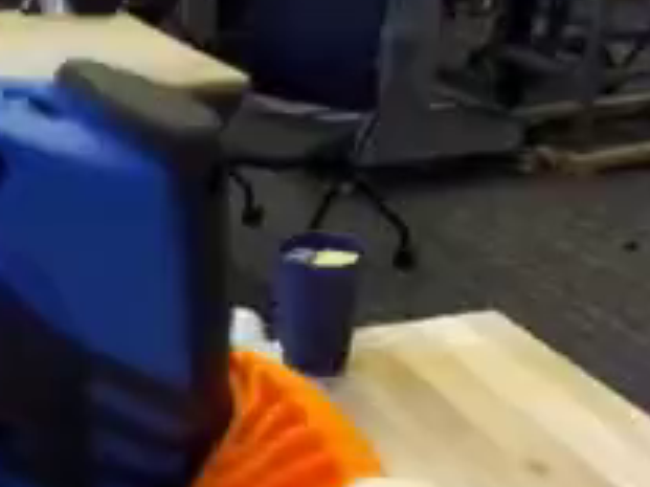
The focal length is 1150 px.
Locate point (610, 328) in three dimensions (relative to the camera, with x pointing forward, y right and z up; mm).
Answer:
(3410, 763, -239)

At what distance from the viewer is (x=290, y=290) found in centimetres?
96.6

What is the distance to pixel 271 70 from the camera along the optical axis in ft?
11.482

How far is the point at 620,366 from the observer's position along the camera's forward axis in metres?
3.200

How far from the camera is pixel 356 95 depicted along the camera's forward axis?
3.339m

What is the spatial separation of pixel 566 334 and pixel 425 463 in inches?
100.66

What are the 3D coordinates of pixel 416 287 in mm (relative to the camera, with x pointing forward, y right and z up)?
(3577, 258, -134)

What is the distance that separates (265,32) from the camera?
351.4 cm

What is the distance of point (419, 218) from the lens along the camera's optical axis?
13.601 ft

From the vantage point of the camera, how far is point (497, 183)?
457.1cm

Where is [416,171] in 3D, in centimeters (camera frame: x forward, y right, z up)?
(463.1, 33.1, 27.5)

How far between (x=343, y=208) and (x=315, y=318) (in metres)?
3.255

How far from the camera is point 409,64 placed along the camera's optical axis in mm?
4649

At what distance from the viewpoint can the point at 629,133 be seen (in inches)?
198.65
